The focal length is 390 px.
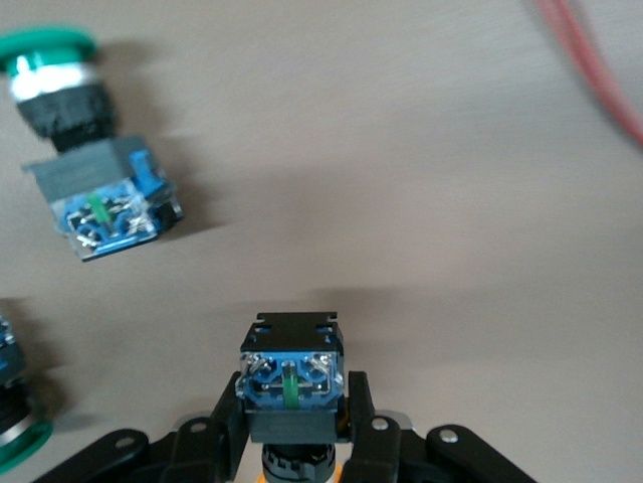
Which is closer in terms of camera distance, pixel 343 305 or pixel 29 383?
pixel 343 305

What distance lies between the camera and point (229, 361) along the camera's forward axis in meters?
0.193

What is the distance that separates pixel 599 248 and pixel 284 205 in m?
0.139

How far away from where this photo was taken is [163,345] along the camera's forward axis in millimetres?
192

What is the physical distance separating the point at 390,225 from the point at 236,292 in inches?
3.03

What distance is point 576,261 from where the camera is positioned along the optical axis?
171 millimetres

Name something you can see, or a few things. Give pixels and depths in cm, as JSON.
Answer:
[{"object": "green-capped button", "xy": [85, 151], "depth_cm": 13.8}]

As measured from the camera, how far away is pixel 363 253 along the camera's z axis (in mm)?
174

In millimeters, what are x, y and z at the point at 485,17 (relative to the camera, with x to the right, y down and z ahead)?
(60, -85, 144)

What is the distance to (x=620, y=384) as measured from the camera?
189 mm

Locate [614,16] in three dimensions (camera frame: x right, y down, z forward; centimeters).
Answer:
(10.7, -8.4, 14.3)

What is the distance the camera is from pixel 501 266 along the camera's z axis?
0.173 m

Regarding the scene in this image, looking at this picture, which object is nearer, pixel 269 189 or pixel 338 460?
pixel 269 189

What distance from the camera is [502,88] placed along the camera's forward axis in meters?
0.151

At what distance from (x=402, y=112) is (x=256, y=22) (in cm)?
6.6

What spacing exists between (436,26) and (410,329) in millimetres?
128

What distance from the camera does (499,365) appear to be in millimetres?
188

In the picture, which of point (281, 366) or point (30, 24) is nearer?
point (281, 366)
